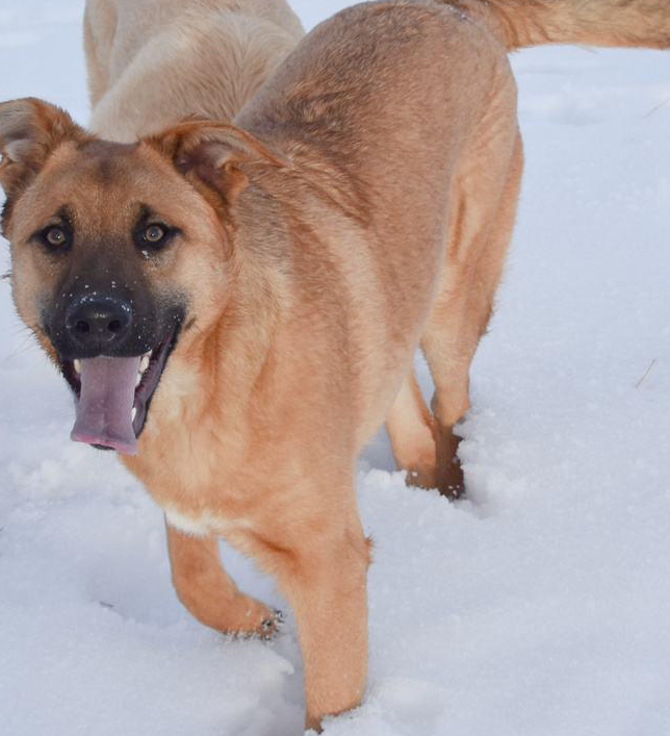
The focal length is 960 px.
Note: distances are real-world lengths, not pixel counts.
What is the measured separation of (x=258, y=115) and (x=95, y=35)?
2.18 m

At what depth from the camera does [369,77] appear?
2.88 m

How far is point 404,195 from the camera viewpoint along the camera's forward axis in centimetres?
281

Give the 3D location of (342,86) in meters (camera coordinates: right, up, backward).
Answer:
(0.02, 0.85, -2.89)

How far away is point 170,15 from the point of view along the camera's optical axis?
414 cm

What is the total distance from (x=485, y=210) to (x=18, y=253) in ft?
5.61

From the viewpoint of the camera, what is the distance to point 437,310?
3377mm

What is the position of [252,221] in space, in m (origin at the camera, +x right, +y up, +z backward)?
(-0.20, 0.36, -2.34)

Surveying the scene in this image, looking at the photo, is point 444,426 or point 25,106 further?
point 444,426

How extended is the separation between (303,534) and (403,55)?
60.2 inches

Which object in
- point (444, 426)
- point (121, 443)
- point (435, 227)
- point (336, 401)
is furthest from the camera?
point (444, 426)

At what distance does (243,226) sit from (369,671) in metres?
1.23

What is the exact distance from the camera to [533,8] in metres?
3.45

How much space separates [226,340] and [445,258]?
1354 mm

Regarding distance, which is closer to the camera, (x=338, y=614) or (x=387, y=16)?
(x=338, y=614)

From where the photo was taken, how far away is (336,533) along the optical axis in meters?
2.31

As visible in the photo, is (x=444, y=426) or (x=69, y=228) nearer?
(x=69, y=228)

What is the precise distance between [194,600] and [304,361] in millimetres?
841

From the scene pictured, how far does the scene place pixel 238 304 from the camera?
2.18m

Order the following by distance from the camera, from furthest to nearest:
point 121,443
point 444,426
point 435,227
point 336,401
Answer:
point 444,426 > point 435,227 > point 336,401 > point 121,443

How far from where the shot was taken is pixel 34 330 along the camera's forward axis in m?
2.24

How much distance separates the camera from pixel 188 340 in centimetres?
213

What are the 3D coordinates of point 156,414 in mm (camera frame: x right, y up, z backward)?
(-419, -110, -2245)
